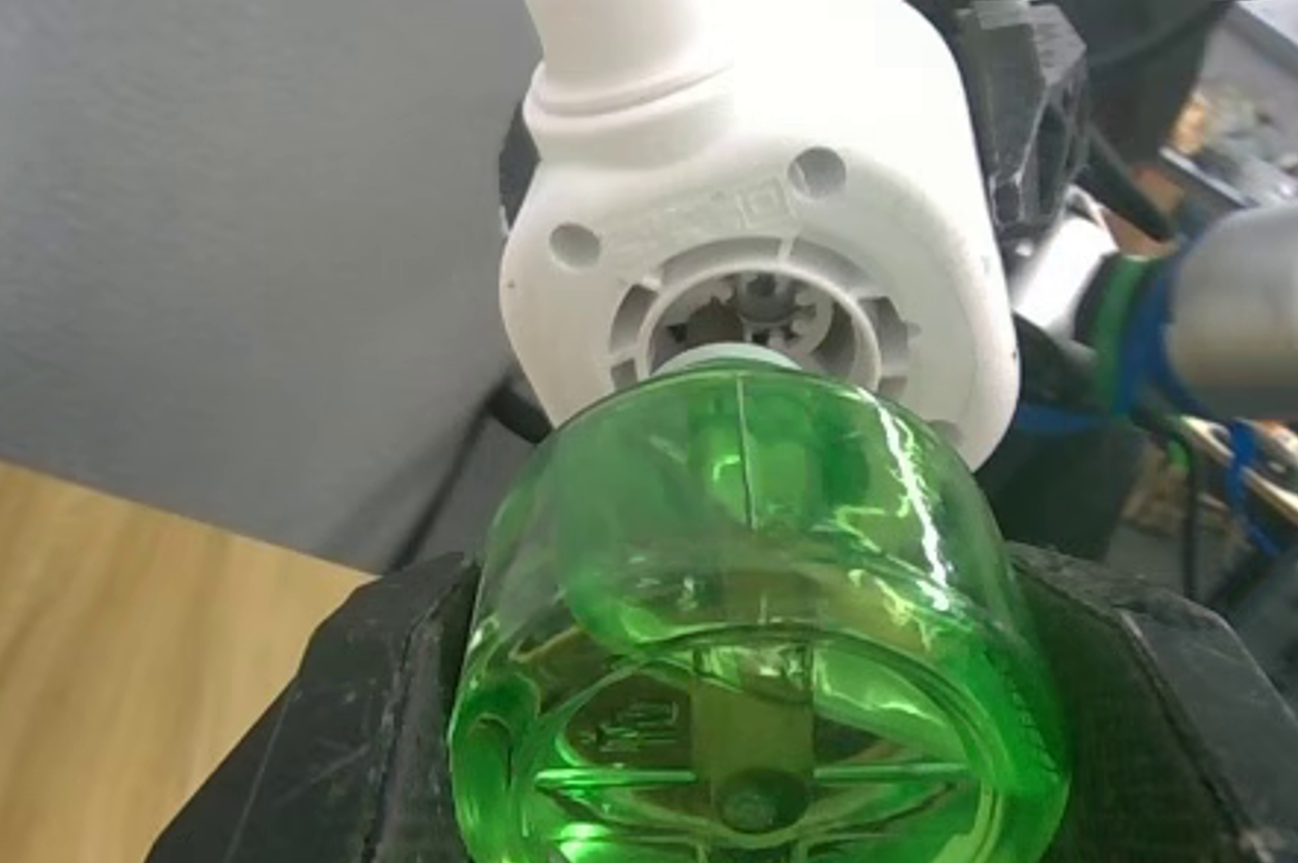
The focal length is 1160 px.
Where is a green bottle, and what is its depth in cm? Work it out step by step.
Pixel: (762, 738)
Edge pixels: (456, 774), (1013, 588)
Span in pixels = √((1013 - 456)² + (774 - 588)²) = 587 px
Physical span ≈ 4.2 cm
Distance = focal length × physical span / span in pixels = 1160 × 4.2 / 587 = 8.3 cm
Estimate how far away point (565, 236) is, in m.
0.121
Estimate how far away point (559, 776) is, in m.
0.083
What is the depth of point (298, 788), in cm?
6.6
